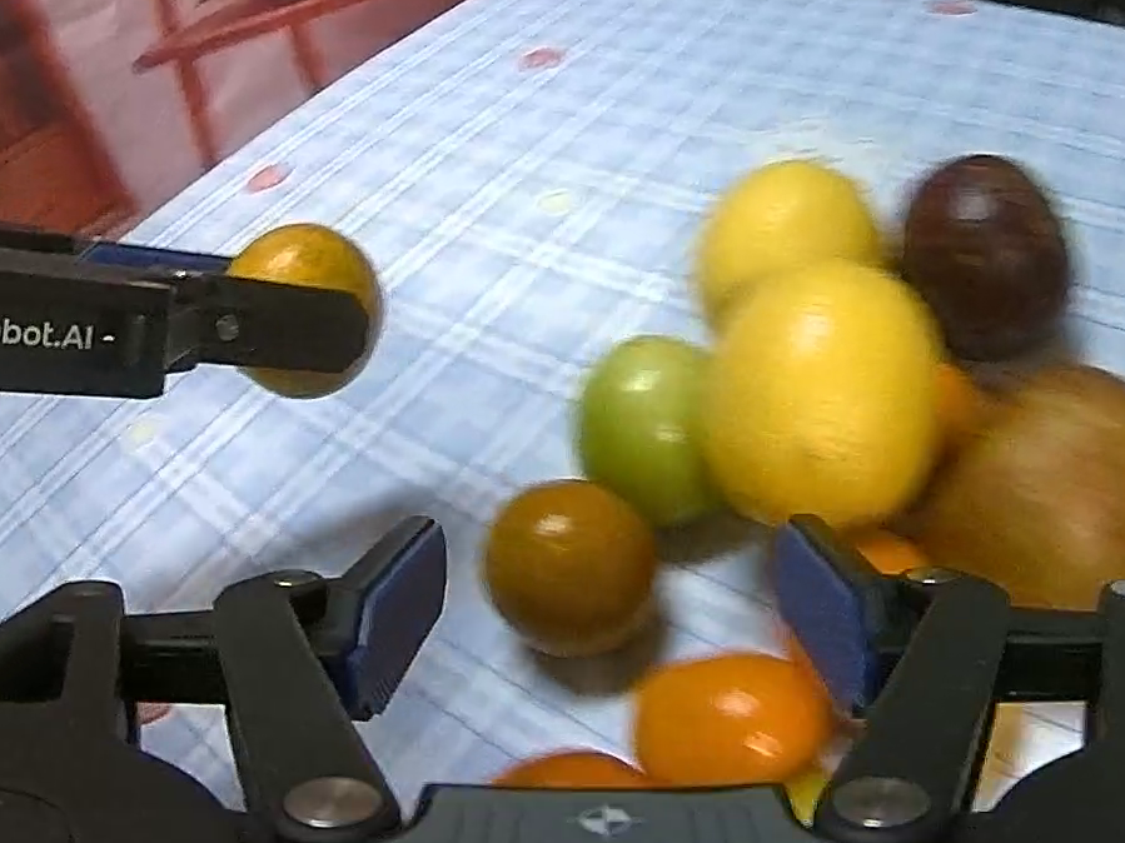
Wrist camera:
[request] For a two-finger grasp, how wide is the small dark-orange fruit (centimeters)?
[reply] 4.0
